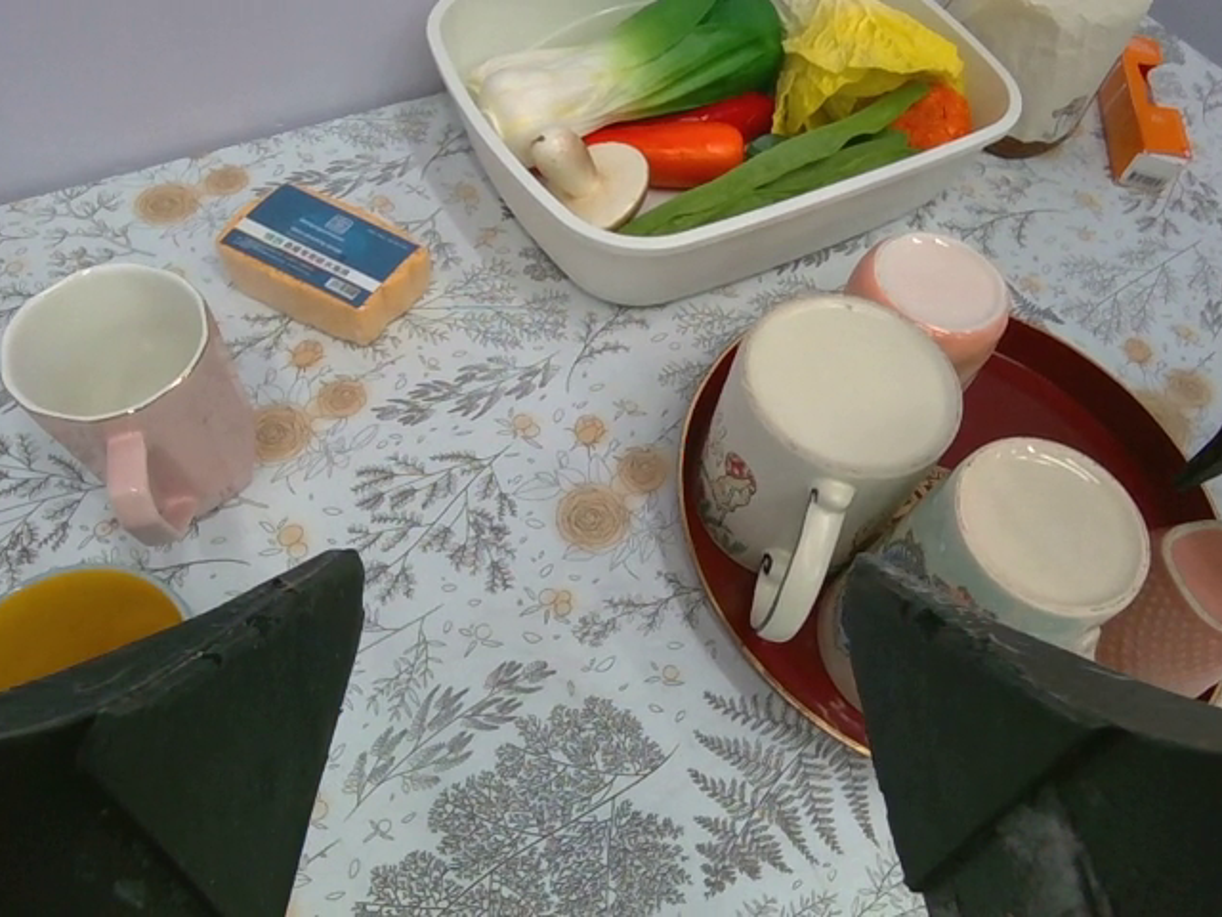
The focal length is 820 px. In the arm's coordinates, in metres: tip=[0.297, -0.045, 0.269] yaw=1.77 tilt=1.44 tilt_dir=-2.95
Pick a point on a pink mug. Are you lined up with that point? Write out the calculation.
Pink mug: pixel (119, 373)
Spot straight below the gripper: (560, 817)
Gap right in the picture ≈ -0.210 m
Gap up in the picture ≈ 0.170 m
Picture right, in the arm's axes = (cos(yaw), sin(yaw)) = (cos(1.77), sin(1.77)) = (-0.198, 0.980)
Picture up, in the arm's axes = (-sin(yaw), cos(yaw)) = (-0.980, -0.198)
Move = gap right × picture right + gap up × picture up = -0.210 × (-0.198, 0.980) + 0.170 × (-0.980, -0.198) = (-0.125, -0.239) m
Goal = tip + move = (0.297, -0.045) + (-0.125, -0.239) = (0.172, -0.284) m
Distance to move = √((-0.125)² + (-0.239)²) = 0.270 m
Lined up (within 0.02 m)? 0.270 ≥ 0.02, so no
